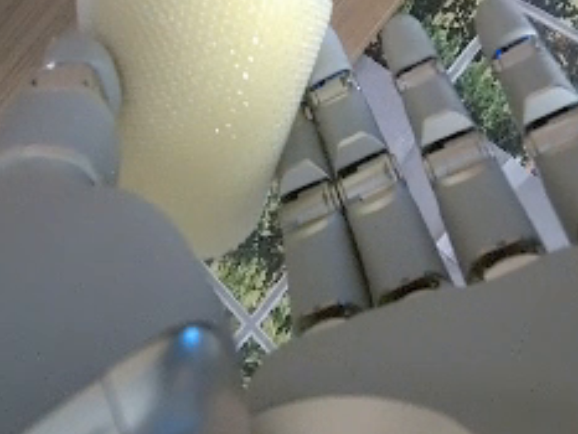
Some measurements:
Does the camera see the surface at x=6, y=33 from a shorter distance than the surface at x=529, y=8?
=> yes
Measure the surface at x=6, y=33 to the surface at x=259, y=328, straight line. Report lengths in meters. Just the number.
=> 0.337
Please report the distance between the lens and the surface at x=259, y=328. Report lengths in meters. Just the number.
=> 0.528
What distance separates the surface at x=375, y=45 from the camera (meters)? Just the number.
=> 0.561
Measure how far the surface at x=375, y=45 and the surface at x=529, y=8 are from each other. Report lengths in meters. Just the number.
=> 0.154
